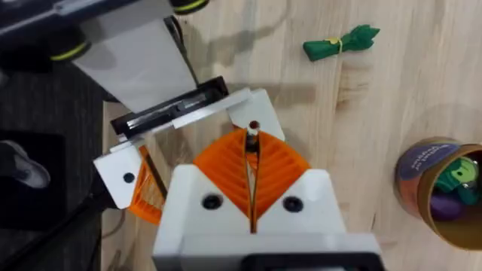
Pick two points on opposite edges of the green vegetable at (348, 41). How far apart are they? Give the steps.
Actual span ≈ 10.3 cm
Endpoints: (306, 54), (379, 32)
Apparent span = √((379 - 306)² + (54 - 32)²) = 76 px
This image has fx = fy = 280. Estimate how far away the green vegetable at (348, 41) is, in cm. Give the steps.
Depth = focal length × actual span / apparent span = 280 × 10.3 / 76 = 37.9 cm
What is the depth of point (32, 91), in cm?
125.7
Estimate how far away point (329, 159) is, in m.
0.442
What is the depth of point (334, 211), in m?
0.122
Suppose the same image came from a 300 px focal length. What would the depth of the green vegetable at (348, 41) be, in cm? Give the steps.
Depth = focal length × actual span / apparent span = 300 × 10.3 / 76 = 40.7 cm
